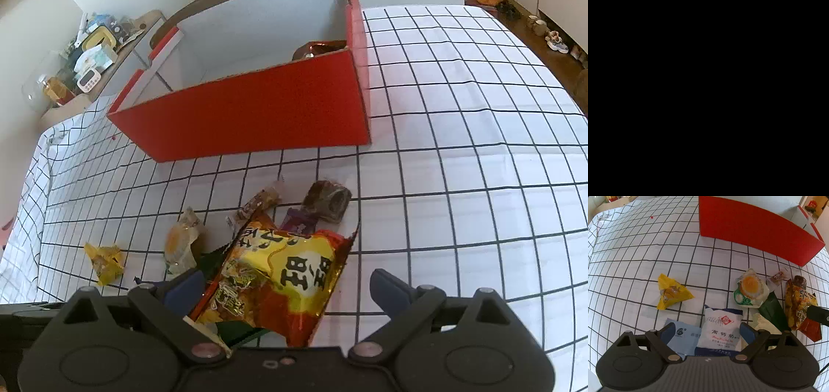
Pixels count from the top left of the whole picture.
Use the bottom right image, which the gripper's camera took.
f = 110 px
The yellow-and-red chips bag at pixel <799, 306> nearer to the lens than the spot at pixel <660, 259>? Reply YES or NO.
YES
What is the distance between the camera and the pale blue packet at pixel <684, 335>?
The camera sees the pale blue packet at pixel <684, 335> at a depth of 15.1 cm.
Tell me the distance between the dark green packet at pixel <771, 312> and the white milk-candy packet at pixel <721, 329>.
The estimated distance from the white milk-candy packet at pixel <721, 329> to the dark green packet at pixel <771, 312> is 9.5 cm.
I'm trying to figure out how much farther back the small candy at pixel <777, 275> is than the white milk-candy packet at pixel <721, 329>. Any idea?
Subtracting the depth of the white milk-candy packet at pixel <721, 329> from that of the small candy at pixel <777, 275> gives 4.7 cm.
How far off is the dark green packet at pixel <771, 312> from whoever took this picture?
The camera sees the dark green packet at pixel <771, 312> at a depth of 17.1 cm.
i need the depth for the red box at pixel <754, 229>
The camera depth at the red box at pixel <754, 229> is 18.0 cm.
